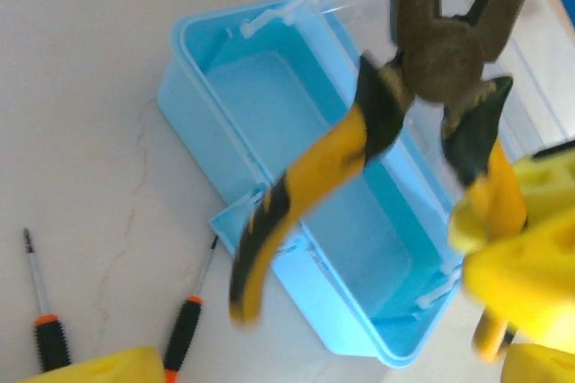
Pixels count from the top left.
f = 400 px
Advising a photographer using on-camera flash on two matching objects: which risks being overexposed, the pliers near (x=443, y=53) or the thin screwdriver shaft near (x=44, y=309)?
the pliers
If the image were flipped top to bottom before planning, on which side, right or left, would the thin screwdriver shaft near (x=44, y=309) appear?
left
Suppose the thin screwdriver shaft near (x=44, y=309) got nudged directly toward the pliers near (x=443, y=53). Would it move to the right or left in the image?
right
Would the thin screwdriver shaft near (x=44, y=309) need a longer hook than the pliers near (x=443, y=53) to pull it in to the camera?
yes
